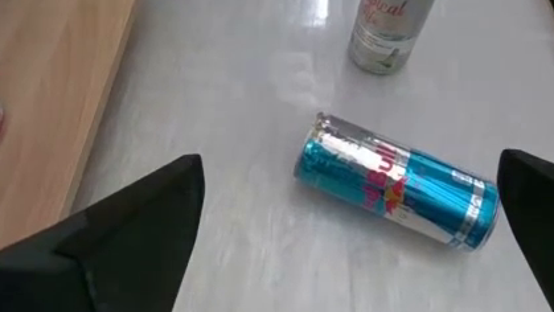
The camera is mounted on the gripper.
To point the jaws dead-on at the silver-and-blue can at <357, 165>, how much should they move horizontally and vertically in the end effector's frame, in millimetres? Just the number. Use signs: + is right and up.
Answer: 23, -85
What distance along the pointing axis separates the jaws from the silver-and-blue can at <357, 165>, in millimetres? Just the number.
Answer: 164
